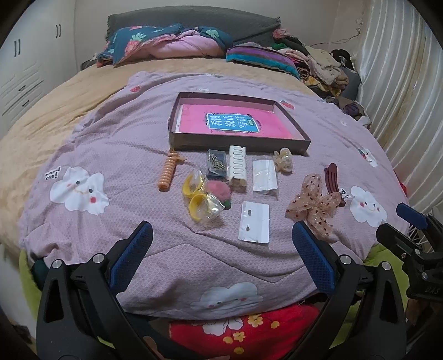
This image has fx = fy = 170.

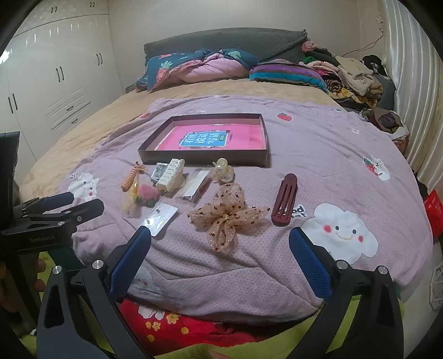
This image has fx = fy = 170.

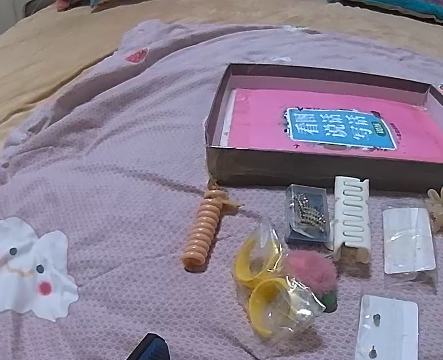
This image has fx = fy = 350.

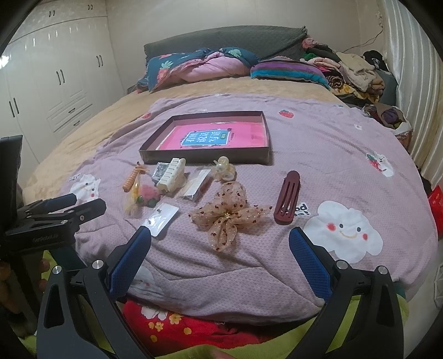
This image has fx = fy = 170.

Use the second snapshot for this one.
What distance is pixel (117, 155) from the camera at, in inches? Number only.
17.8
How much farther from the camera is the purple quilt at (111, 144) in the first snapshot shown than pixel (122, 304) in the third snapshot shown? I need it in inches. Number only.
2.6
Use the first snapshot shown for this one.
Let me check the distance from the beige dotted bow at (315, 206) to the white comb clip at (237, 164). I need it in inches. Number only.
5.8
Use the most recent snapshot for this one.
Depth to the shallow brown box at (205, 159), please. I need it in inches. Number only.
14.1
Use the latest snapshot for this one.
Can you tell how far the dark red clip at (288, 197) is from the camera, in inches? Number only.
10.5
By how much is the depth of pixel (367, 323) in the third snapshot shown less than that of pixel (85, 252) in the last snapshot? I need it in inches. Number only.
1.7
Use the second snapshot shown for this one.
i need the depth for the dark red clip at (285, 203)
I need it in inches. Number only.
10.6
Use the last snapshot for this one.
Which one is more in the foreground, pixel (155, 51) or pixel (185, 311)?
pixel (185, 311)
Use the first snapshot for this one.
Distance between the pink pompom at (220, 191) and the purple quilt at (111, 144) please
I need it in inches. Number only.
9.9
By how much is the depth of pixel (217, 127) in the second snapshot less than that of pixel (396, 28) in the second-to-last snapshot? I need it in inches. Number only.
15.7
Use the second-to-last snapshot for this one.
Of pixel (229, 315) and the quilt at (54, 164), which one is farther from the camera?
quilt at (54, 164)
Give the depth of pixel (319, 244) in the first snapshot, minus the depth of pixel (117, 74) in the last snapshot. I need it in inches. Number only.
-78.7
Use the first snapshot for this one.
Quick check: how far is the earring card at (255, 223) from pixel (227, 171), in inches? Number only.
4.3
